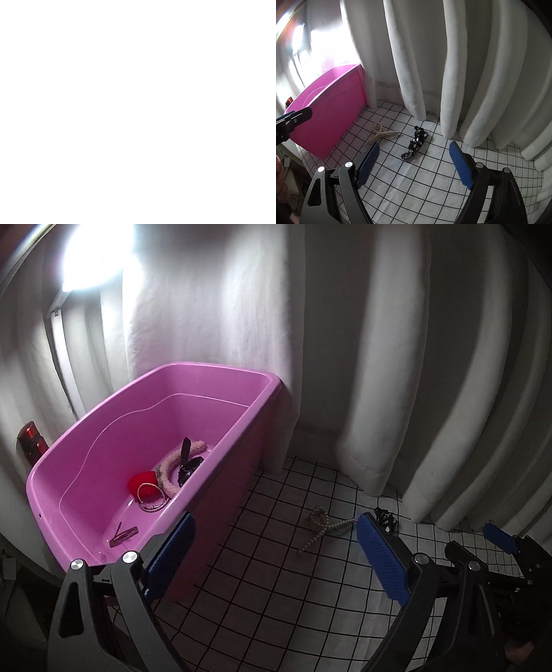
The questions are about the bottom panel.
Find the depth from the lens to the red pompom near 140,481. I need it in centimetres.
32.7 centimetres
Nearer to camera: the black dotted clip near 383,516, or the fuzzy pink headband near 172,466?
the black dotted clip
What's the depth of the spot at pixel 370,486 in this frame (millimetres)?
367 millimetres
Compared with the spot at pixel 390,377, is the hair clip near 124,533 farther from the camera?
yes
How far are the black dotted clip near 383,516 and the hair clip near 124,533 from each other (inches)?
17.8 inches
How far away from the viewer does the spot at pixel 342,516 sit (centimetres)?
34.8 centimetres
